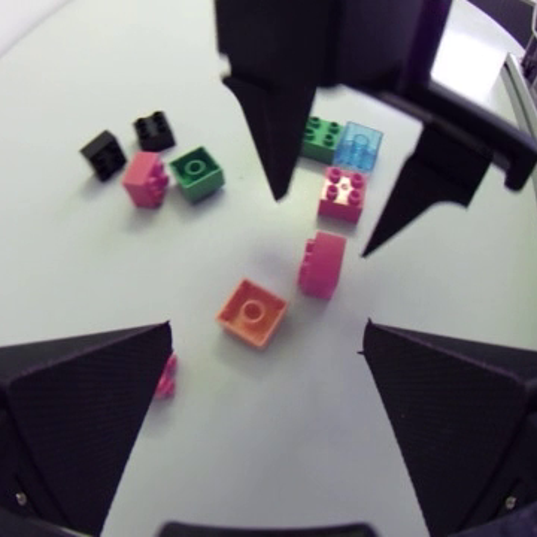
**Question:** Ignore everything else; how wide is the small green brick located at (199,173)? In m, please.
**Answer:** 0.03

